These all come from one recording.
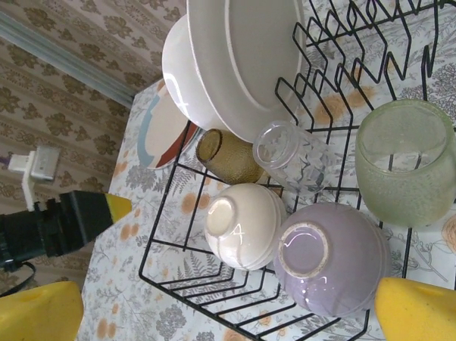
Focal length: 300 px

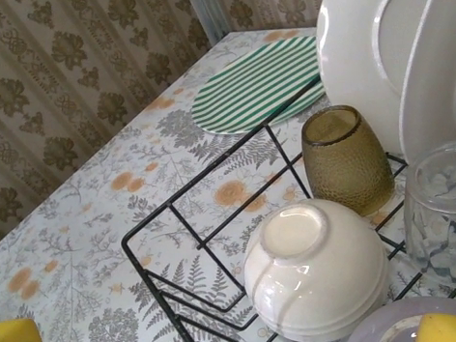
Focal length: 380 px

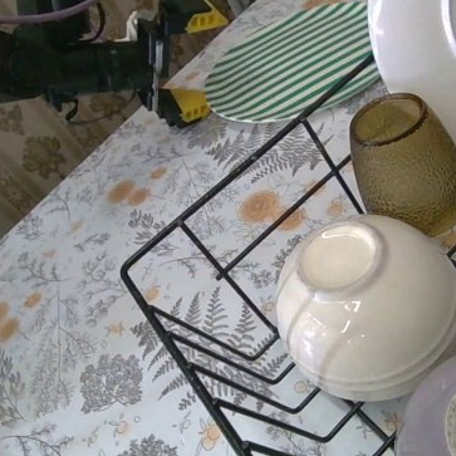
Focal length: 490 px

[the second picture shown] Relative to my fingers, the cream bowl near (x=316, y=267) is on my right.
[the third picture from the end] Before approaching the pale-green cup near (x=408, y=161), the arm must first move 5 inches right and 0 inches up.
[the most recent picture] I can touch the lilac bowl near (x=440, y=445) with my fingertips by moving 3 inches right, 4 inches down and 2 inches forward.
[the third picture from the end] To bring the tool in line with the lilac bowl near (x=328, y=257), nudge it right.
